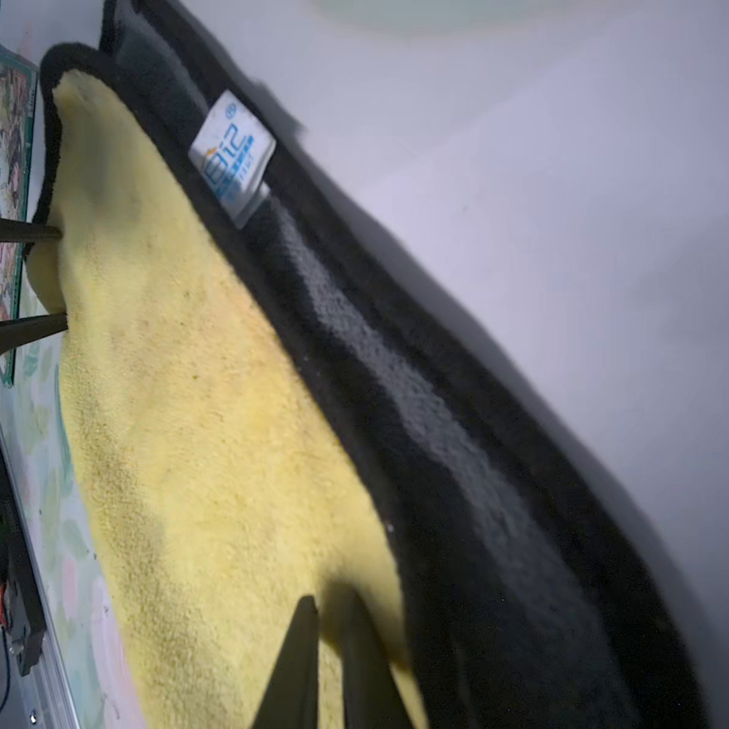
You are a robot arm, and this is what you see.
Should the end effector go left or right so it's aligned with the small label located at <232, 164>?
From what I can see, left.
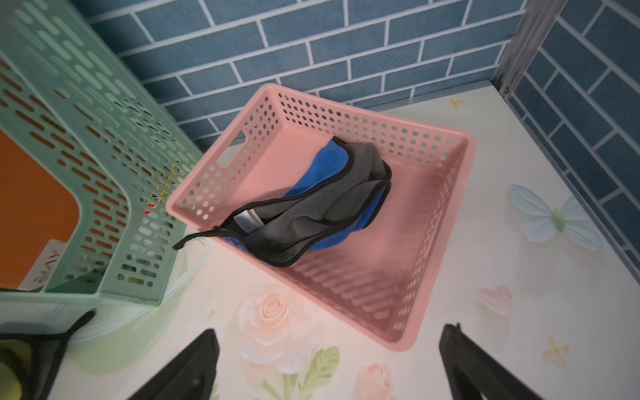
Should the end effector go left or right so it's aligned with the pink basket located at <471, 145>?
From what I can see, right.
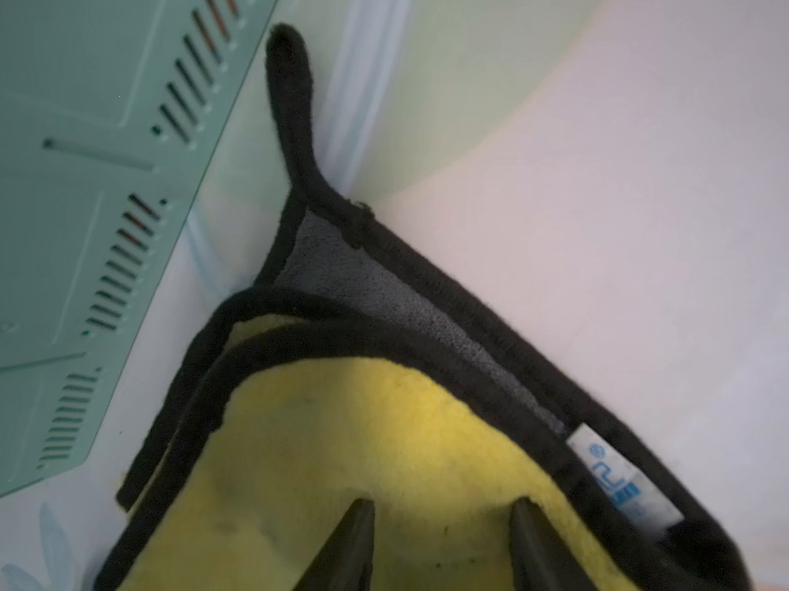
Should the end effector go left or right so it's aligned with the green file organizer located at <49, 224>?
From what I can see, left.
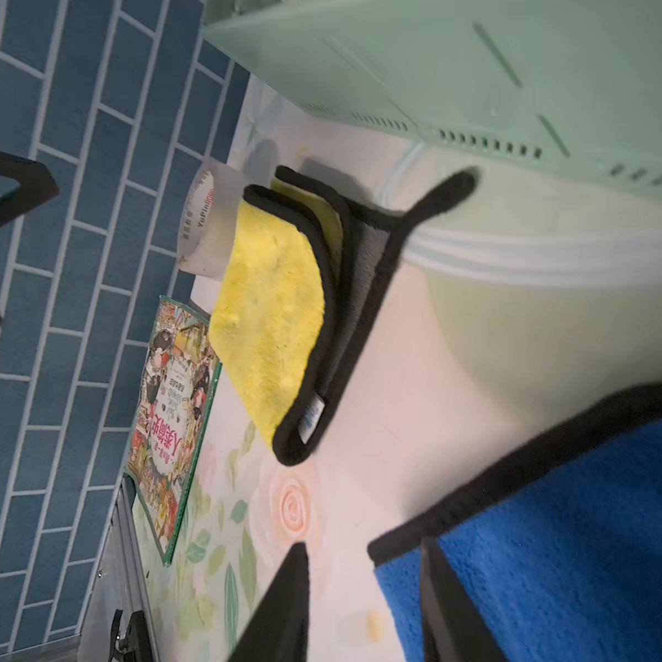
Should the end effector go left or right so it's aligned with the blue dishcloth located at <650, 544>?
From what I can see, right.
